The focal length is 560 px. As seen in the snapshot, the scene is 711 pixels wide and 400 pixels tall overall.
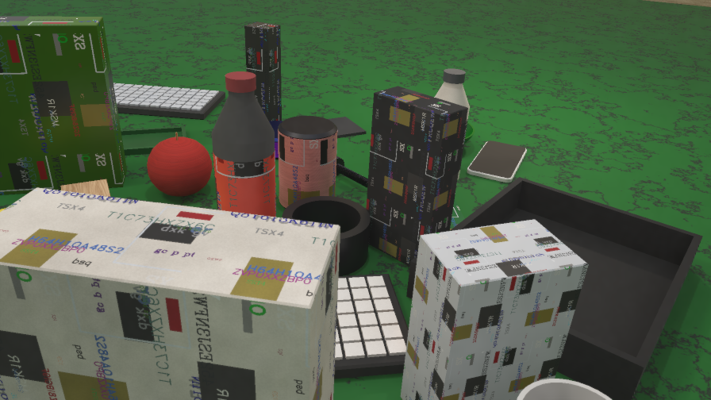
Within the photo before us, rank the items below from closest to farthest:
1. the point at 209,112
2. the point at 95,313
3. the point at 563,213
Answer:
the point at 95,313 < the point at 563,213 < the point at 209,112

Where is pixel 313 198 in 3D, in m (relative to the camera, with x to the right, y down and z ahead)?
(-0.050, -0.001, 0.655)

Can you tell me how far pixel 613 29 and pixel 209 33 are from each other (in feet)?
4.595

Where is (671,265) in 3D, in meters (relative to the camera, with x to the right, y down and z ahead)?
(0.368, 0.076, 0.649)

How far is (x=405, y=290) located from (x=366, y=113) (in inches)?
21.67

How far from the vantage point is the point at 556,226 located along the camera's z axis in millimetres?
716

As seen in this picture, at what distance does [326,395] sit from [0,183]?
624 mm

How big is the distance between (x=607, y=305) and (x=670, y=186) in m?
0.374

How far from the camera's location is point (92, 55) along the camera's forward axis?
0.672 meters

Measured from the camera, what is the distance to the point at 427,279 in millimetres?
383

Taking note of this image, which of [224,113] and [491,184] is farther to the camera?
[491,184]

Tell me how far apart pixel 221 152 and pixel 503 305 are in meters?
0.333

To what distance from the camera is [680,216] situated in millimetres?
764

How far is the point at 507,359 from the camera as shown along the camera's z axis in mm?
384

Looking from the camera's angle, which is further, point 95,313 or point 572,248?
point 572,248

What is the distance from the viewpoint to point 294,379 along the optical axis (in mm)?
231

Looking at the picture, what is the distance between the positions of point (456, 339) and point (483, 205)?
33.3cm

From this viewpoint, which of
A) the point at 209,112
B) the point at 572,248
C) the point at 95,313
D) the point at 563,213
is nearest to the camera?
the point at 95,313

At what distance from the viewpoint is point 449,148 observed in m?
0.554

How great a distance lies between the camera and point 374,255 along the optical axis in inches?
25.31

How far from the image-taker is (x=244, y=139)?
558mm

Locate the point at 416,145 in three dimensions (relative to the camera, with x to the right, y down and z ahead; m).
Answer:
(0.062, -0.055, 0.562)

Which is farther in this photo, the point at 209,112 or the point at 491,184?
the point at 209,112
